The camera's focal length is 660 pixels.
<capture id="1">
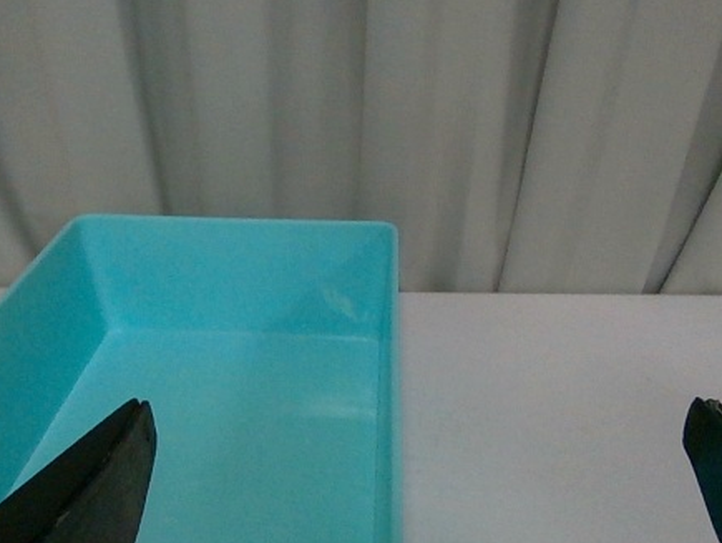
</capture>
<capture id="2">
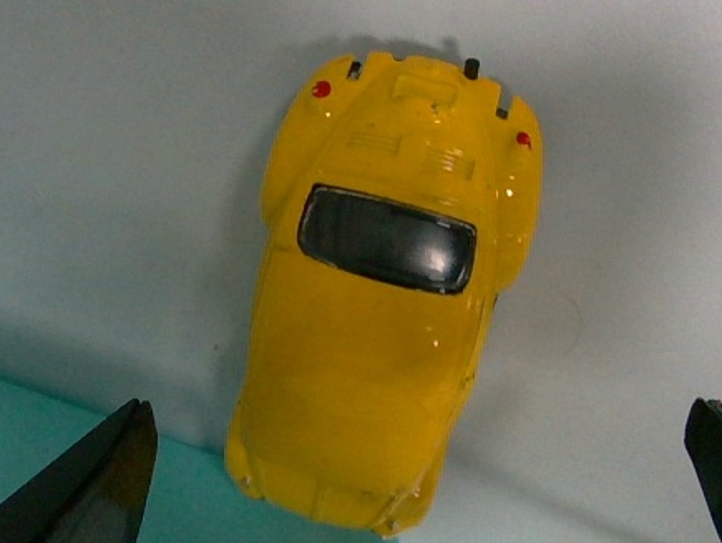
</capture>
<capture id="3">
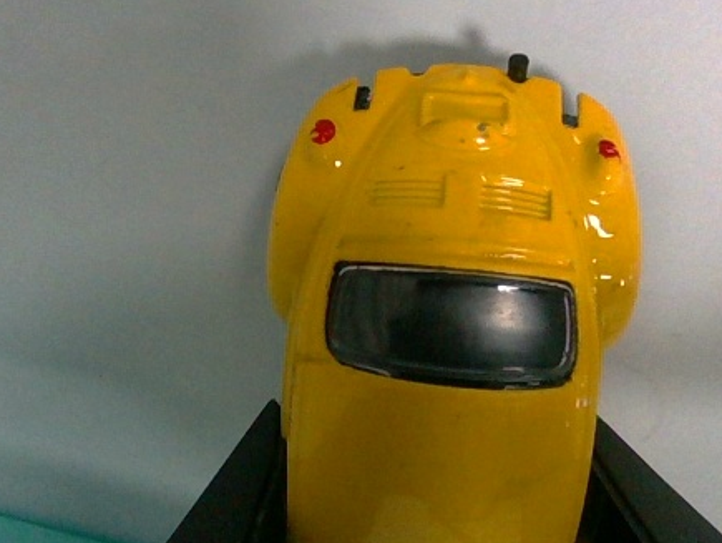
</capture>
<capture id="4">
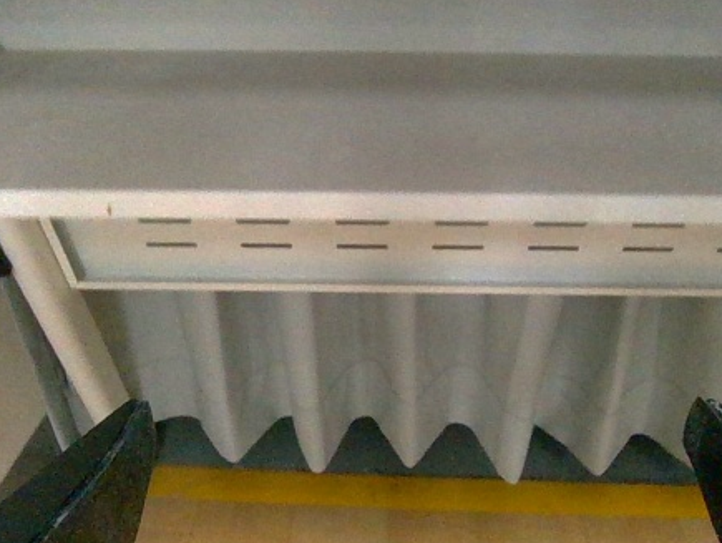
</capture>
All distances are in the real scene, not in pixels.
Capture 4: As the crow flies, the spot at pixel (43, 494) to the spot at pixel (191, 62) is 53.1 cm.
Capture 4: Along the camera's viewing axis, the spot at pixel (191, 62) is 55.5 cm out.
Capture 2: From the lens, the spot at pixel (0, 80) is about 13.3 cm away.
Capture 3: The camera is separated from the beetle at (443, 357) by 7.0 cm.
